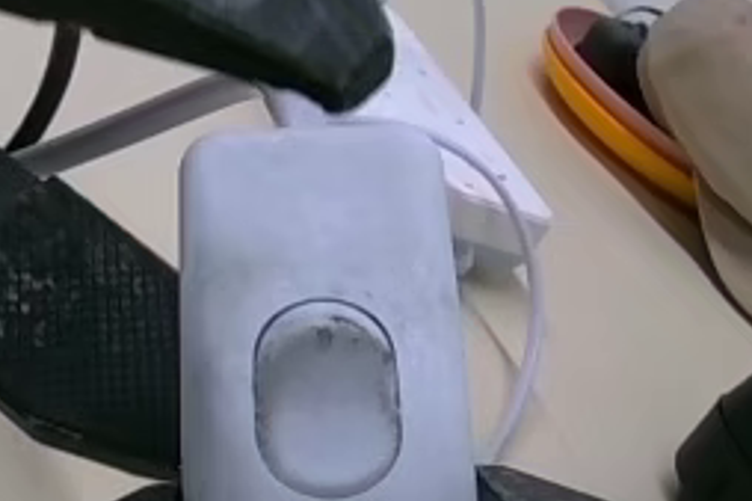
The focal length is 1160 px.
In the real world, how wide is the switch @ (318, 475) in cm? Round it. About 1 centimetre.
